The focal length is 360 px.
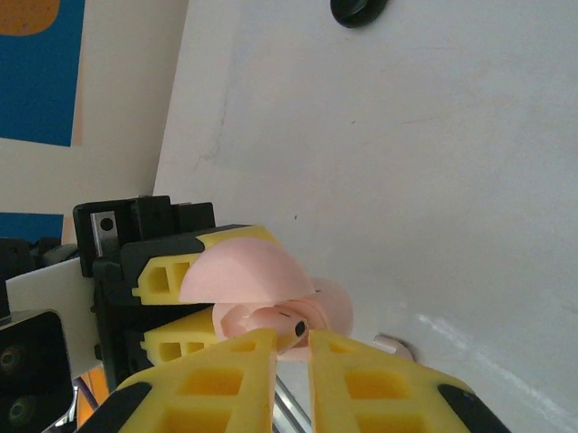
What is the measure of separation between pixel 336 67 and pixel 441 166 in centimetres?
12.8

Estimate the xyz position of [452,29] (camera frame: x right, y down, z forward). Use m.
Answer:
(0.100, -0.114, 0.215)

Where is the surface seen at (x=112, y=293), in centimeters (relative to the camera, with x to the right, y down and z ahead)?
(-7.6, 3.3, 15.2)

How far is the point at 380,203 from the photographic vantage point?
0.828 ft

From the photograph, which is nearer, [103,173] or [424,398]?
[424,398]

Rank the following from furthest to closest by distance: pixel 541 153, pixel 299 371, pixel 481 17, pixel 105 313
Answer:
pixel 299 371 → pixel 481 17 → pixel 541 153 → pixel 105 313

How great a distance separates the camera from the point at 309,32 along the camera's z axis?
318mm

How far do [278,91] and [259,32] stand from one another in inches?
3.30

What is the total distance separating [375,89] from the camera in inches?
10.18

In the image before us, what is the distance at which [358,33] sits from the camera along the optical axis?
273 mm

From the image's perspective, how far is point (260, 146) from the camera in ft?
1.22

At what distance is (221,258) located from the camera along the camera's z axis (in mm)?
100

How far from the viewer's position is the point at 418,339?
0.23 meters

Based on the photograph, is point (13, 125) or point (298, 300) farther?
point (13, 125)

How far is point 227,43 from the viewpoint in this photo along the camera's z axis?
1.439ft

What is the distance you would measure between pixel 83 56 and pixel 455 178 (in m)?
0.59

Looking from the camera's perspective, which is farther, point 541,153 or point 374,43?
point 374,43

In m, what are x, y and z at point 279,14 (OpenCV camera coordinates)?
(-0.009, -0.203, 0.354)

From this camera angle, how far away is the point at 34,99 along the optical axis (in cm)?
53.4

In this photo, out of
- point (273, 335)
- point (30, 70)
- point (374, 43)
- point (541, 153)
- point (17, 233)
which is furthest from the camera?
point (17, 233)

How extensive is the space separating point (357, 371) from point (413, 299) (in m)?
0.17

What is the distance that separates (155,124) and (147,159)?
0.225ft

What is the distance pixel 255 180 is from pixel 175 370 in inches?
12.53
